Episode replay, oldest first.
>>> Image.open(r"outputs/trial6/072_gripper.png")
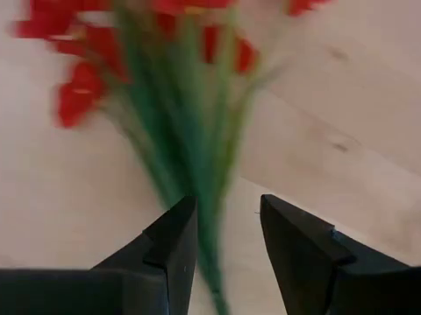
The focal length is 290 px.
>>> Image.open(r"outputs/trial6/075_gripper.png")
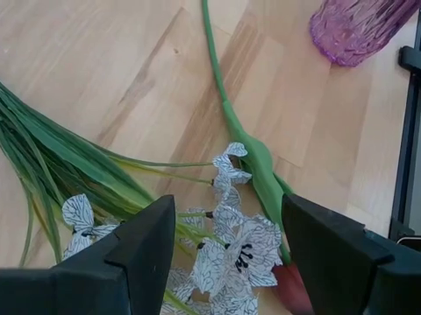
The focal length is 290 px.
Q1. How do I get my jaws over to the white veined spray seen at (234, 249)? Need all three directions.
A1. 0.8 centimetres to the right, 4.3 centimetres down and 3.2 centimetres forward.

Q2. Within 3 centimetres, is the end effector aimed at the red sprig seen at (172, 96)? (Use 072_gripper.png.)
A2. No.

